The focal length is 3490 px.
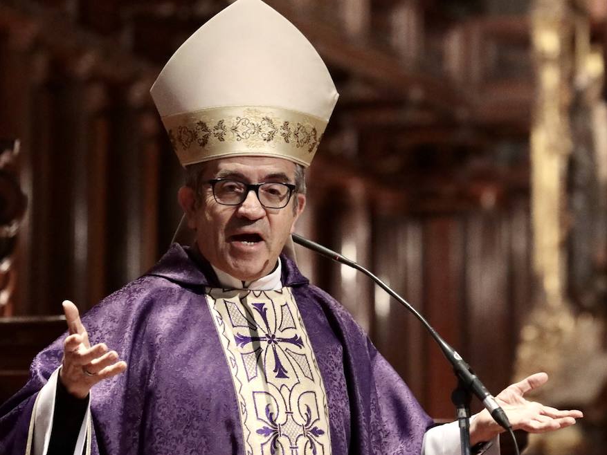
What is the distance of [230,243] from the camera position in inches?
273

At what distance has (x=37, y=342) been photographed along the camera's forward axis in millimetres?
8272

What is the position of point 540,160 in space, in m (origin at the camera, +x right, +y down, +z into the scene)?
(1.34, -0.38, 19.70)

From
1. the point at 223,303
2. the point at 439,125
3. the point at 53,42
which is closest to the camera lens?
the point at 223,303

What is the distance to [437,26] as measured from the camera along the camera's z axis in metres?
27.7

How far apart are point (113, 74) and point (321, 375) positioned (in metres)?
12.7

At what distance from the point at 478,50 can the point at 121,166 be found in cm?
831

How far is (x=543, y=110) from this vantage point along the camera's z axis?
1968cm

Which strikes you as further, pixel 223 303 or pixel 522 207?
pixel 522 207

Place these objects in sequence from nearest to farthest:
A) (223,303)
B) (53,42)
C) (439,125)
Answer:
(223,303)
(53,42)
(439,125)

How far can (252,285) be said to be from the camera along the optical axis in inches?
283

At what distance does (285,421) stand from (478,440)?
44 cm

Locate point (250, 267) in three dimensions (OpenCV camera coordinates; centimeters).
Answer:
(-10, 8, 697)

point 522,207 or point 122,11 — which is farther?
point 522,207

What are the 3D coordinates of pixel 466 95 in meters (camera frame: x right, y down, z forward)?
(1.28, -1.04, 27.53)

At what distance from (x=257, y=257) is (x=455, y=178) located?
2196cm

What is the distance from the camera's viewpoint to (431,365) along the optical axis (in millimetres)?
28094

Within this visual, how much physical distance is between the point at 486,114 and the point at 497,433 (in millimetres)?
20540

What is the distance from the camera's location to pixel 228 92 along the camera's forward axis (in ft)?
23.6

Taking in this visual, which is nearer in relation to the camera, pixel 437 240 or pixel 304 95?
pixel 304 95

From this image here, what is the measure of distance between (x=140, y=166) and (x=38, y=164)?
1.96 metres

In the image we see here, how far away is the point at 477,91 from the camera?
27660 millimetres

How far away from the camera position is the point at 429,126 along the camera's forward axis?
1069 inches
